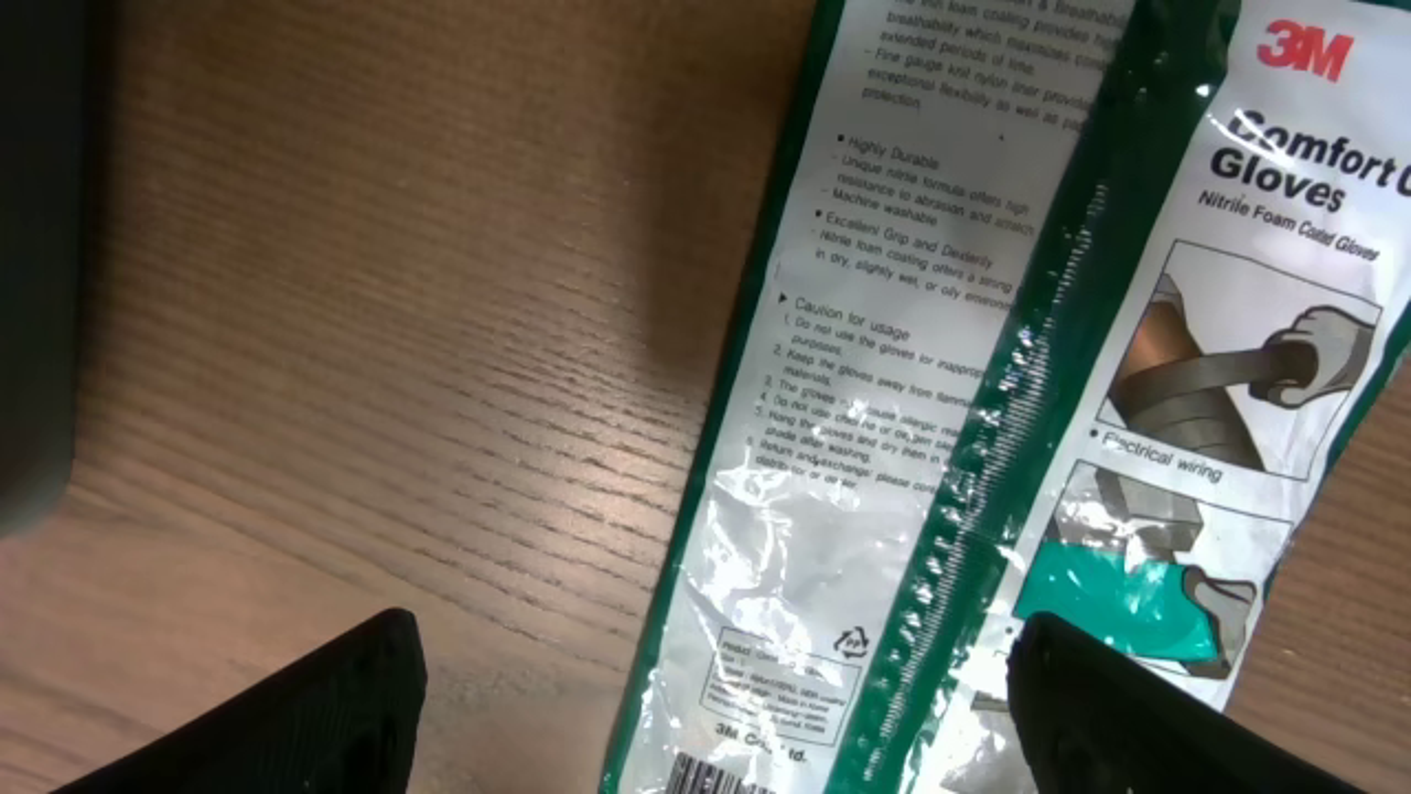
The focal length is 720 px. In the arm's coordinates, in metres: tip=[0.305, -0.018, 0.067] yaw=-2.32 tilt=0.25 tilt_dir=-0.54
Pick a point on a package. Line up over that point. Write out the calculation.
Package: at (1065, 342)
Going straight down, the gripper lands at: (724, 486)
Gap right in the image ≈ 0.068 m
Gap up in the image ≈ 0.035 m
Image right, in the arm's axes = (cos(yaw), sin(yaw)) = (cos(-2.32), sin(-2.32)) = (-0.681, -0.732)
Image up, in the arm's axes = (-sin(yaw), cos(yaw)) = (0.732, -0.681)
Move = gap right × image right + gap up × image up = 0.068 × (-0.681, -0.732) + 0.035 × (0.732, -0.681) = (-0.021, -0.074) m
Target = tip + move = (0.305, -0.018) + (-0.021, -0.074) = (0.284, -0.092) m
Distance to move = √((-0.021)² + (-0.074)²) = 0.077 m
Lined up before the move (within 0.02 m)? 0.077 ≥ 0.02, so no
